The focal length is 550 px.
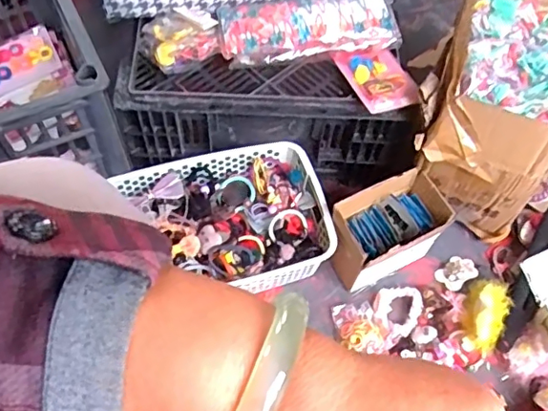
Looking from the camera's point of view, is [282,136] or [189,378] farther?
[282,136]

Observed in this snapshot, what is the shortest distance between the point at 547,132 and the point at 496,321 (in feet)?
0.879

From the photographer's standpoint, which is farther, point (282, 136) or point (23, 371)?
point (282, 136)

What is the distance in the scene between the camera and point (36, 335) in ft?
0.654

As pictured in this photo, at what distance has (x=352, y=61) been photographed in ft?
2.422

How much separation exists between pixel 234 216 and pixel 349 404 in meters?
0.564

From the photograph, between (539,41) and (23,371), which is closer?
(23,371)

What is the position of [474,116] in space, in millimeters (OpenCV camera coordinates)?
(235, -105, 645)

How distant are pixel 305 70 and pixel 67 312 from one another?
595 millimetres

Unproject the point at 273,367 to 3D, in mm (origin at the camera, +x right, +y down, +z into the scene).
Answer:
(0, 58, 196)

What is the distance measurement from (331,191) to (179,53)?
0.324m

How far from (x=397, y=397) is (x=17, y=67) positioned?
83.6 cm

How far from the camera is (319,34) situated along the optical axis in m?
0.707

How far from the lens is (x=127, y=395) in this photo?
0.658 ft

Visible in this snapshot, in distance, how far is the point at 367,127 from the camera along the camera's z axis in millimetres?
742

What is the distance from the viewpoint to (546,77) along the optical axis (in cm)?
72.0

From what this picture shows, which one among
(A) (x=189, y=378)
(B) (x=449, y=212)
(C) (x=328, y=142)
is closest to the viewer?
(A) (x=189, y=378)

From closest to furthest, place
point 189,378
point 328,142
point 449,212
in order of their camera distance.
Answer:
point 189,378 < point 449,212 < point 328,142

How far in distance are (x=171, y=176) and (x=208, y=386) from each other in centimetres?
60.2

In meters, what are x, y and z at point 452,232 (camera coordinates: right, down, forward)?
(0.274, 0.042, 0.845)

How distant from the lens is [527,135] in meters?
0.635

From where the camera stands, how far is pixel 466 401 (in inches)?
7.73

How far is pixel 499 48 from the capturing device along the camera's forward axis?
0.743 m
